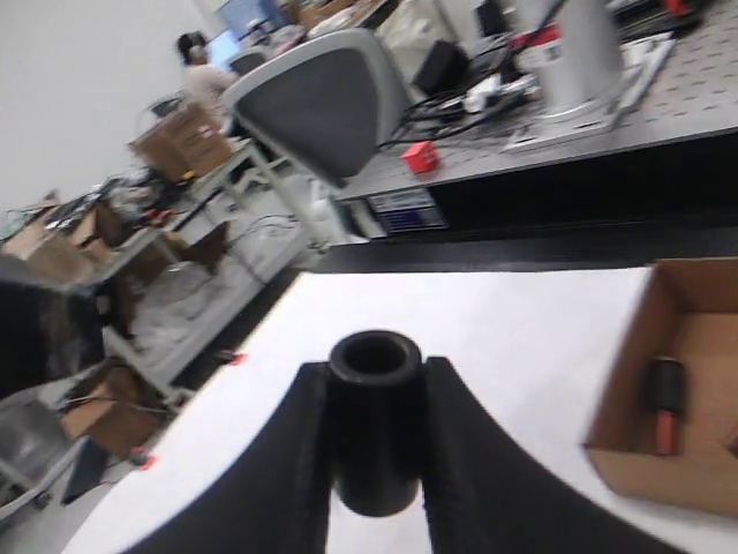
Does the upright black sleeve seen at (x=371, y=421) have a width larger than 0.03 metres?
nope
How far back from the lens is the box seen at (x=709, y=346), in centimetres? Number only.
39
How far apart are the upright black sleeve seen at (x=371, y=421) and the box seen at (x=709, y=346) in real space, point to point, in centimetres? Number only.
38
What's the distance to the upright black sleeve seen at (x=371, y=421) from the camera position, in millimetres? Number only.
99
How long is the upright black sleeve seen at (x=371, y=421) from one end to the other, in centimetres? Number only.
4
